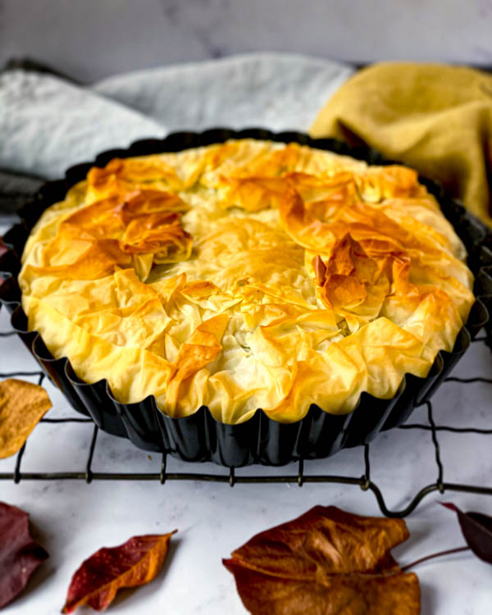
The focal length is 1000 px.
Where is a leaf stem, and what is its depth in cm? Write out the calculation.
Position in the image: (434, 556)
Endpoints: (401, 568), (469, 547)
Apparent size = sqrt((469 - 401)**2 + (568 - 547)**2) = 71 px
True size ~ 3.1 cm
Depth = focal length * true size / apparent size = 1000 * 3.1 / 71 = 43.7 cm
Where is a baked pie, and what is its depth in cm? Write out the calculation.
Position in the image: (245, 280)
Endpoints: (19, 276), (471, 283)
Apparent size = sqrt((471 - 19)**2 + (283 - 276)**2) = 452 px
True size ~ 21.4 cm
Depth = focal length * true size / apparent size = 1000 * 21.4 / 452 = 47.3 cm
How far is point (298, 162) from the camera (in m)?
0.578
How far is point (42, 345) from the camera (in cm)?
44.4
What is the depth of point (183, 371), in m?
0.425
